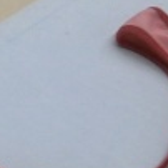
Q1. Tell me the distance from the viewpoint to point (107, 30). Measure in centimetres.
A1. Maybe 33.2 cm.

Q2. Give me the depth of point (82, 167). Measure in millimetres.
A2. Looks like 224 mm.

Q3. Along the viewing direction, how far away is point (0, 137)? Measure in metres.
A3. The camera is 0.230 m from point (0, 137).

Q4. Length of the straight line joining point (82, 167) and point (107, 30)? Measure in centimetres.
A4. Just about 14.7 cm.

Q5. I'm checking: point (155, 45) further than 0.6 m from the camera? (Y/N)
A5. N

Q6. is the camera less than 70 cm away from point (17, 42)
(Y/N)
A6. Y

